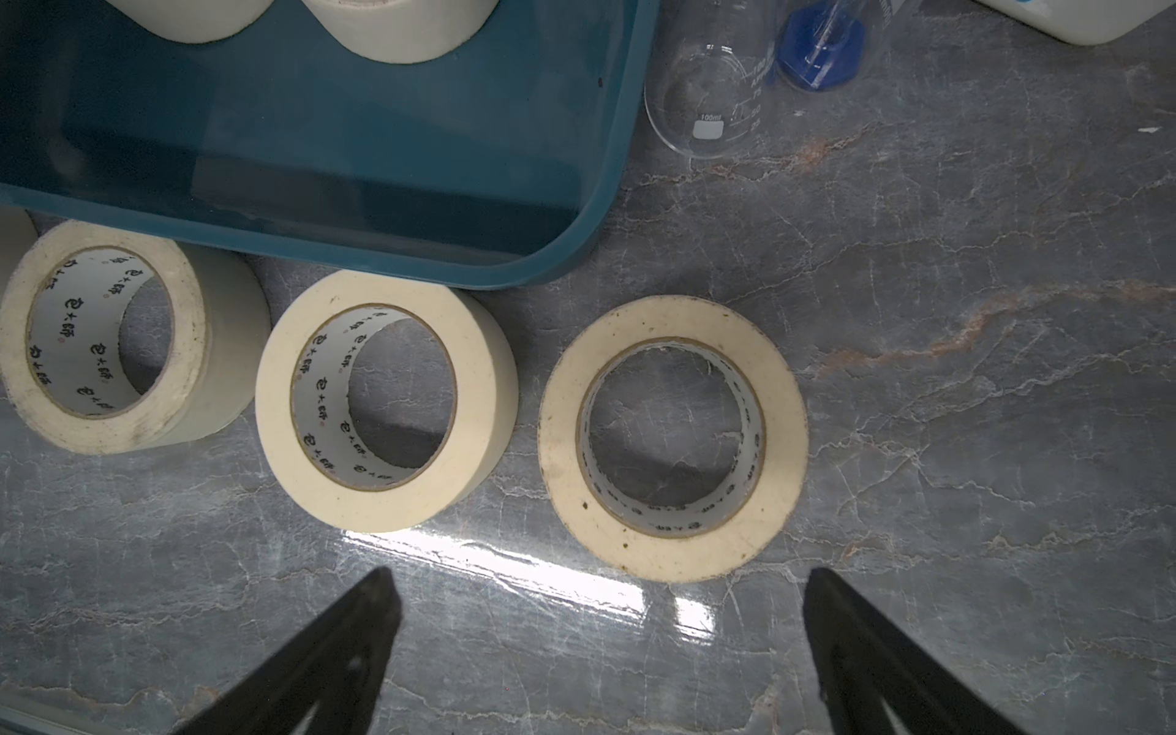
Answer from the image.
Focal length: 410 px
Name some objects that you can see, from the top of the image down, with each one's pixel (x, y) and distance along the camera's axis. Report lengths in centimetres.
1. clear blue plastic bottle: [822, 45]; 20.5 cm
2. blue plastic tray: [498, 160]; 22.6 cm
3. masking tape roll: [310, 443]; 19.6 cm
4. masking tape roll: [713, 535]; 17.5 cm

